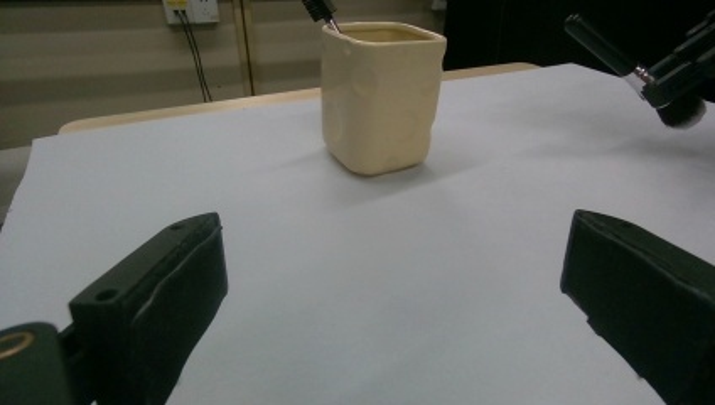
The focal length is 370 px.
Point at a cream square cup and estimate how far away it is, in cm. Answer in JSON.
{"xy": [381, 97], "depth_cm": 26.8}
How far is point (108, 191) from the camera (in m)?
0.284
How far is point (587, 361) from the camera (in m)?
0.180
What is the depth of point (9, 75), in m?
1.056
